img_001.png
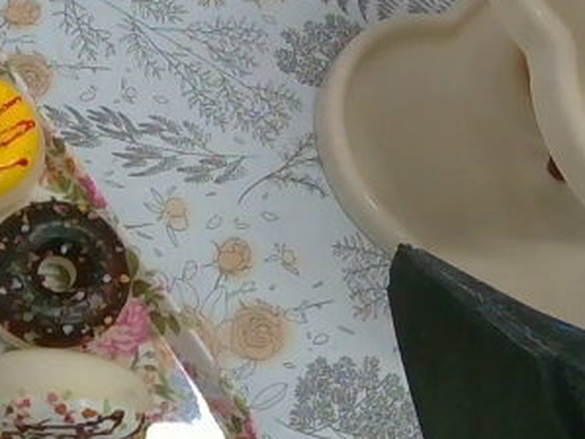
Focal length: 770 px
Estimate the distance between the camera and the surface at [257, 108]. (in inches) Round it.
about 17 inches
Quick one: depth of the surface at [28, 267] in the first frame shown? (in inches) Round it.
about 12 inches
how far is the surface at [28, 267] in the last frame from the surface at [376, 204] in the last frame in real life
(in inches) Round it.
about 7 inches
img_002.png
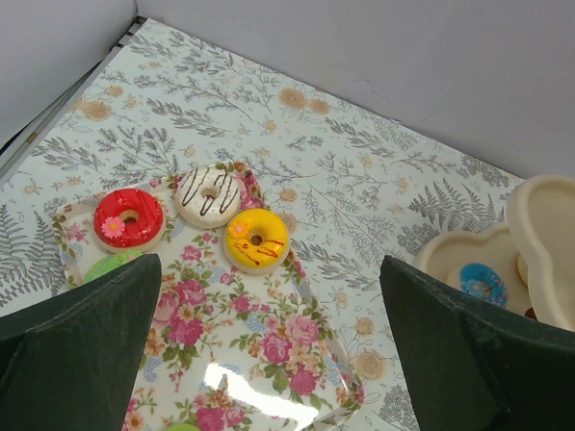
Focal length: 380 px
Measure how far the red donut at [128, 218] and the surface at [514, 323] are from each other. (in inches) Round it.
about 14 inches
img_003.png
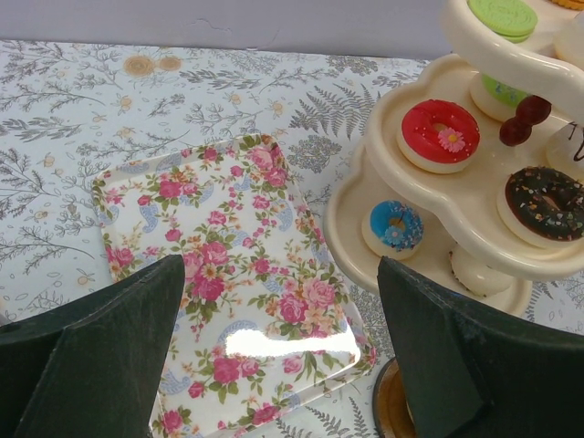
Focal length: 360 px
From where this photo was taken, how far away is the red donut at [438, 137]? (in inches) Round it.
about 11 inches
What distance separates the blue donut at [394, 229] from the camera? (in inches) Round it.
about 15 inches
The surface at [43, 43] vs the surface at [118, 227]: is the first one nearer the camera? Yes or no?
no
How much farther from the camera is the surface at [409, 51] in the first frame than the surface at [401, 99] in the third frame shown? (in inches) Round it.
5 inches
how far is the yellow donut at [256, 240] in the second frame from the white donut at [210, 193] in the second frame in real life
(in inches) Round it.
about 3 inches
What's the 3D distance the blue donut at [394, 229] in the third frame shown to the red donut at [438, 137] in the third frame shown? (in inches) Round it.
about 5 inches
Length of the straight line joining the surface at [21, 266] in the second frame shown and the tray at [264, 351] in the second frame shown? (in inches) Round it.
about 10 inches
